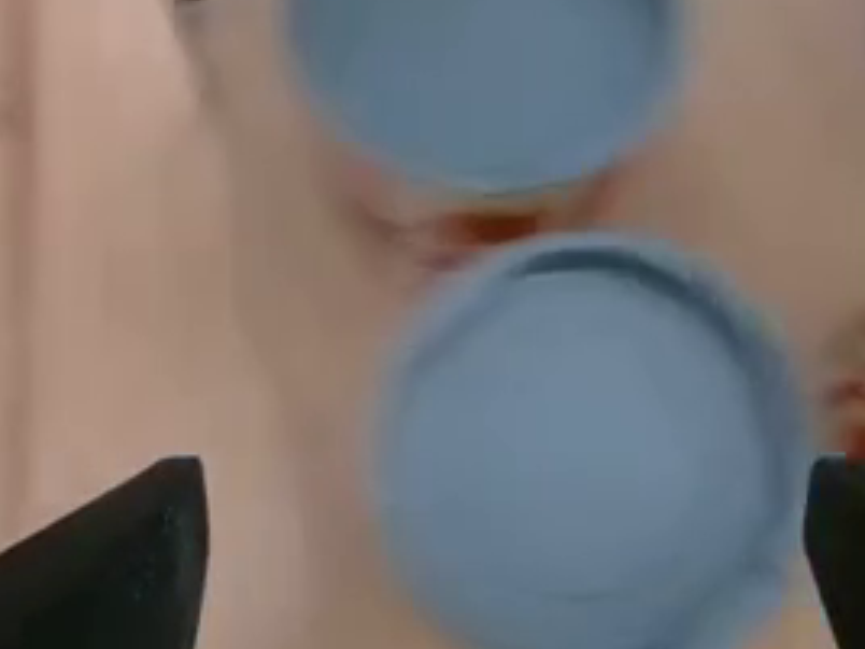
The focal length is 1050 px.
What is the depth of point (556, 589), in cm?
14.5
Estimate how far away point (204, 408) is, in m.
0.25
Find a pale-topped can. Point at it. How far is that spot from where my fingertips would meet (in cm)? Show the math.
Where the fingertips would meet: at (526, 496), depth: about 10.9 cm
Pale-topped can: at (595, 456), depth: about 15.1 cm
Ahead = object depth - fingertip depth = 15.1 - 10.9 = 4.2 cm
Right of the fingertips: about 1.4 cm
Down from the fingertips: about 0.1 cm
Distance = sqrt(ahead^2 + right^2 + down^2) = sqrt(4.2^2 + 1.4^2 + 0.1^2) = 4.4 cm
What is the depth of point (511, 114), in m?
0.17
